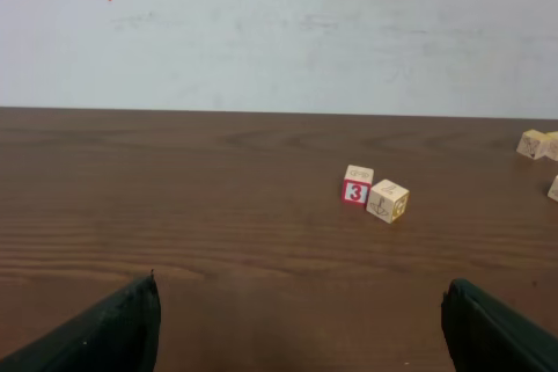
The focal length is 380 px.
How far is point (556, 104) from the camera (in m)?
0.65
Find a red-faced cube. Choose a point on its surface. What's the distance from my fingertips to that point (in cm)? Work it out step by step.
Where the fingertips would meet: at (298, 297), depth ≈ 9.5 cm
Red-faced cube: at (358, 180), depth ≈ 40.1 cm
Forward = object depth - fingertip depth = 40.1 - 9.5 = 30.6 cm
Right of the fingertips ≈ 6.1 cm
Down from the fingertips ≈ -1.7 cm
Straight-line distance = √(forward² + right² + down²) = √(30.6² + 6.1² + (-1.7)²) = 31.2 cm
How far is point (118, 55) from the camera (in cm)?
54.6
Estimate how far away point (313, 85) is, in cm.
59.5
